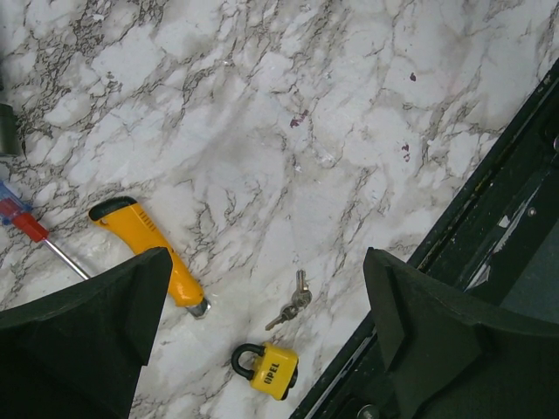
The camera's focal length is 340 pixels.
How far are you from the red-handled screwdriver at (14, 211)? Measure from the fingertips. (Unit: mm)
=> ~245mm.
Left/right offset of the key at (301, 297) with respect to the end effector in mm?
=> Right: 28mm.
Question for the scene: gripper goes 44mm ahead in its facing direction — is the orange utility knife at (119, 214) still beyond it? (Y/N)
=> Y.
